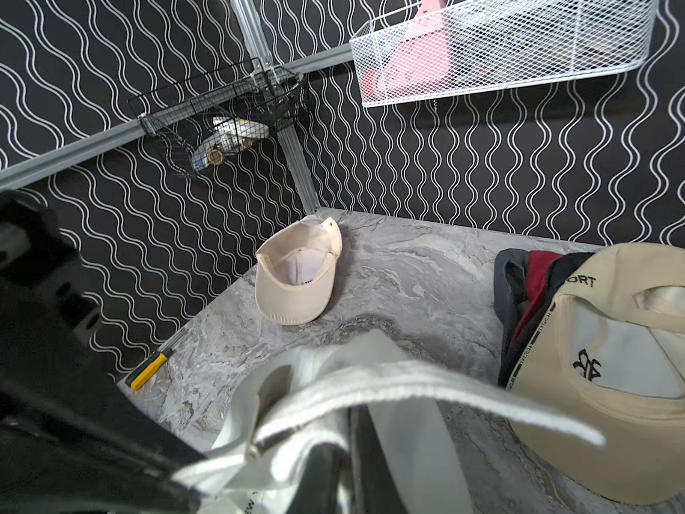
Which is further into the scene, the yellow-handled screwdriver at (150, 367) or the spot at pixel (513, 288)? the yellow-handled screwdriver at (150, 367)
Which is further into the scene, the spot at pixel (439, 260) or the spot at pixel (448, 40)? the spot at pixel (439, 260)
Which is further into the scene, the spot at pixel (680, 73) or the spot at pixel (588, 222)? the spot at pixel (588, 222)
